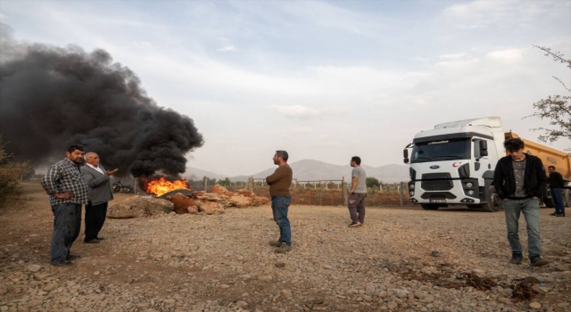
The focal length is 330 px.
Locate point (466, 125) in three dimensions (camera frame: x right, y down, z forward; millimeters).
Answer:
(7112, -1181, 13102)

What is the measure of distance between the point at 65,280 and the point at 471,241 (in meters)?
7.42

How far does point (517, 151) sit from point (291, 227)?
5349mm

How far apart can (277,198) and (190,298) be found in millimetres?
2450

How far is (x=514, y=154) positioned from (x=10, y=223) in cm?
1191

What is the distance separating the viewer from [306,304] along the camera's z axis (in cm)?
399

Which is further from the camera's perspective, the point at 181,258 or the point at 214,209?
the point at 214,209

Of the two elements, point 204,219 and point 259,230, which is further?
point 204,219

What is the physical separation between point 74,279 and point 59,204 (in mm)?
1198

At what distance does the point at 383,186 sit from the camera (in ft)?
138

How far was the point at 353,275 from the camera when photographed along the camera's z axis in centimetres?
503

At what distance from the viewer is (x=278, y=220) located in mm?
6301

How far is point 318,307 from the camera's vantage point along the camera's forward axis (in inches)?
153

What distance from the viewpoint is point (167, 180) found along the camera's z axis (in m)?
18.2

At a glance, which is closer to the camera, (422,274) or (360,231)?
(422,274)

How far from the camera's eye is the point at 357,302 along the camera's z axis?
4.03 m

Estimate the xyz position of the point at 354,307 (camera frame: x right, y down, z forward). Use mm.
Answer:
(812, 1773, 3910)

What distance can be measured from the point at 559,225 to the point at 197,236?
9.59 m

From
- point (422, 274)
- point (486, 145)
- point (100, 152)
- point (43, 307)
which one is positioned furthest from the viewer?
point (100, 152)

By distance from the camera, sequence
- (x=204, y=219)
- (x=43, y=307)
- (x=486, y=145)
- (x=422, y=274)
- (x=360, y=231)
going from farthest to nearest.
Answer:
(x=486, y=145) → (x=204, y=219) → (x=360, y=231) → (x=422, y=274) → (x=43, y=307)

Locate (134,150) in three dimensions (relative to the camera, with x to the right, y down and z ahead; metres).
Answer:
(-10.47, -0.39, 23.23)

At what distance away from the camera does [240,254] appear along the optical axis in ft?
20.4

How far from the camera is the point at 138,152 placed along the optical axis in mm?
22922
